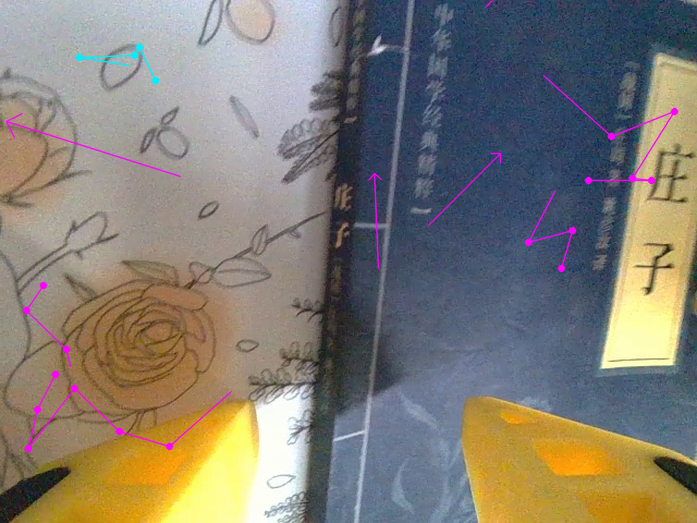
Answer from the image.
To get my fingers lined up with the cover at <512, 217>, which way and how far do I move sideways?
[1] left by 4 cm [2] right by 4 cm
[2]
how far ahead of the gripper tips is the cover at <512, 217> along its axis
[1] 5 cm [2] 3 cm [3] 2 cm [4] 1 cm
[2]
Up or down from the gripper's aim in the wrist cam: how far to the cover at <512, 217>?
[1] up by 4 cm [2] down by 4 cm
[1]
